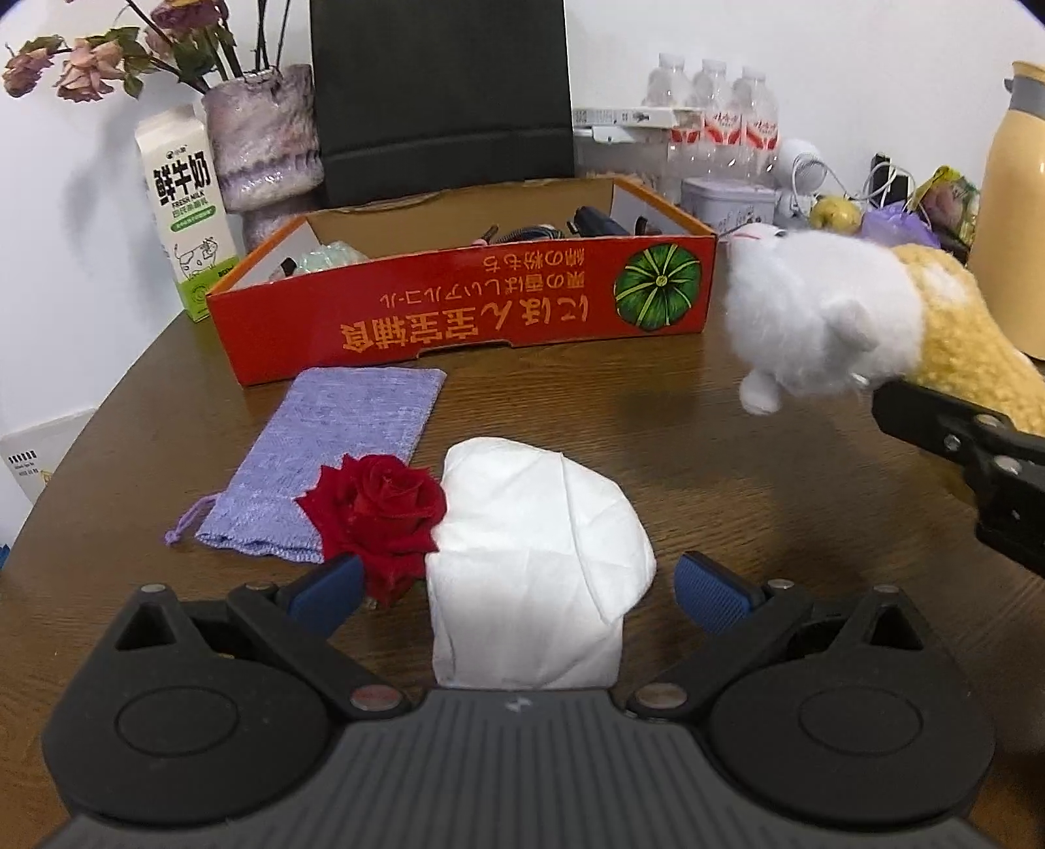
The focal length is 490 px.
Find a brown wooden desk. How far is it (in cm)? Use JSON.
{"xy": [752, 497], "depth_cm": 20.0}
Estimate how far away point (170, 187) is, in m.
0.343
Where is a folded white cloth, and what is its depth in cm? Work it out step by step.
Location: (536, 562)
Opposite edges: (425, 560), (655, 569)
Size in the image = √((655 - 425)² + (569 - 560)²) = 230 px
Physical size ≈ 8.1 cm
Distance from the camera = focal length × physical size / size in the image = 490 × 8.1 / 230 = 17.3 cm
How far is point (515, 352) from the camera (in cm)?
30.6
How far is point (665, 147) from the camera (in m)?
0.450
